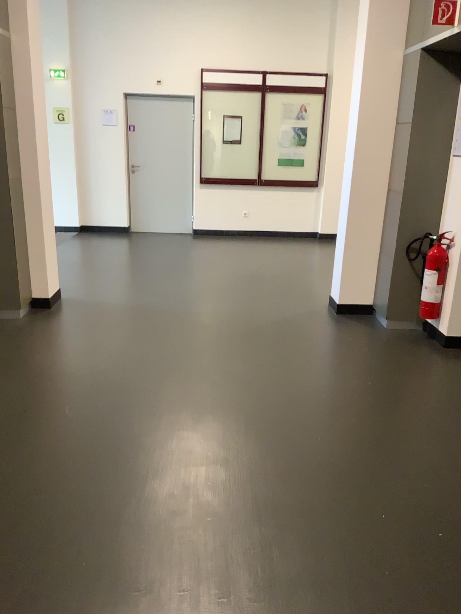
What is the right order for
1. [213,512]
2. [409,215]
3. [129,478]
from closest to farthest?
[213,512], [129,478], [409,215]

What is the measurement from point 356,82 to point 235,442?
2.98 metres

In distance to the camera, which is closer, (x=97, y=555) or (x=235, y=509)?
(x=97, y=555)

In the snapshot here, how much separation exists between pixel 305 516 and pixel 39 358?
213cm

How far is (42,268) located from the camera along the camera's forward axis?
4.35 m

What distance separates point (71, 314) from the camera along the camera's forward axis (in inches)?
168

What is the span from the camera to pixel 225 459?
2.41m

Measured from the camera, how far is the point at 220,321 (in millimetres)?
4196

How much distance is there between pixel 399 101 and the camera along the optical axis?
3.95 meters

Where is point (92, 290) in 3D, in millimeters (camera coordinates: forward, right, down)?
(4869, -1300, -158)

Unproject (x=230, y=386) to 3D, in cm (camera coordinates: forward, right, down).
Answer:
(311, 0, 48)

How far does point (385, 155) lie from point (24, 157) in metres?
2.81

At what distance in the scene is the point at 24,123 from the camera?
3.88m

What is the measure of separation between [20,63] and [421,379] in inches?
140

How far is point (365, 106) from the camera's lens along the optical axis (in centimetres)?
402

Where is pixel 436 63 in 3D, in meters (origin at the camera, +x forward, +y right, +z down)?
(3.67, 1.47, -1.74)

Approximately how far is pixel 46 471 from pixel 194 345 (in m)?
1.58

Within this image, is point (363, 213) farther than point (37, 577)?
Yes

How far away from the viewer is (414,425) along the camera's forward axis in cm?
276

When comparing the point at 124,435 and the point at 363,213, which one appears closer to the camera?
the point at 124,435

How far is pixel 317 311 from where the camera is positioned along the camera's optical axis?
4.56 m

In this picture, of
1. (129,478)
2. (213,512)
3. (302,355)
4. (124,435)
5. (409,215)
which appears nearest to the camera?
(213,512)

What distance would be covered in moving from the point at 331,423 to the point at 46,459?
1.44 metres
